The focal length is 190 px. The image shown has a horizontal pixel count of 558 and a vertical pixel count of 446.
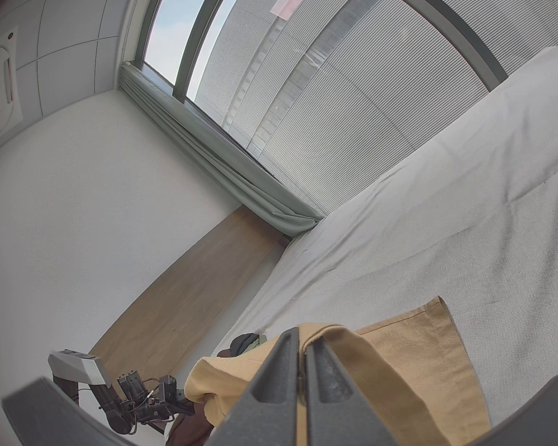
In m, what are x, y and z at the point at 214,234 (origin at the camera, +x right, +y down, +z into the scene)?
(-0.424, 0.073, 1.207)

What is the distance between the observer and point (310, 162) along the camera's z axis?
1.148 metres

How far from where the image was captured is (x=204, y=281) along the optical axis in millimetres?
1024

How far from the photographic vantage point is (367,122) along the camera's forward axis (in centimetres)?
84.5

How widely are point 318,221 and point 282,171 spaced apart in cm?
43.7

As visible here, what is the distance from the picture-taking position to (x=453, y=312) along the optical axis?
0.155 metres

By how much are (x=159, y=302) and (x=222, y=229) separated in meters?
0.597

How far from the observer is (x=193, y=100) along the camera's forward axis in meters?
1.360

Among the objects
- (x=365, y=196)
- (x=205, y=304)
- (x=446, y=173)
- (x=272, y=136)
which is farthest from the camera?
(x=272, y=136)

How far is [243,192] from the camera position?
1306 millimetres

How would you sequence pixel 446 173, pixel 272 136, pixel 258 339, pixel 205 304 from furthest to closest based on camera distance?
pixel 272 136
pixel 205 304
pixel 258 339
pixel 446 173

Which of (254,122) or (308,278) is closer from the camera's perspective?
(308,278)

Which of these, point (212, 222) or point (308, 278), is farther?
point (212, 222)

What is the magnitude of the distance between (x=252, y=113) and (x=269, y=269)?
3.500 feet

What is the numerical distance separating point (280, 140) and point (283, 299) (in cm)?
97.4

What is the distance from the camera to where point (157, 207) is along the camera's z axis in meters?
1.121

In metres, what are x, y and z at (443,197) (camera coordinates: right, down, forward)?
(0.366, -0.064, 0.323)

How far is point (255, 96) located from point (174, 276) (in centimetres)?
119.5

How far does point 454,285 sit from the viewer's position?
179mm

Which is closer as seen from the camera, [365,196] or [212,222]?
[365,196]

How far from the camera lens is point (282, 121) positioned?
109.7cm

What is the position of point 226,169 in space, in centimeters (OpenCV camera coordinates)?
(-36.3, -36.8, 126.3)

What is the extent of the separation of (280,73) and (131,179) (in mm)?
1181
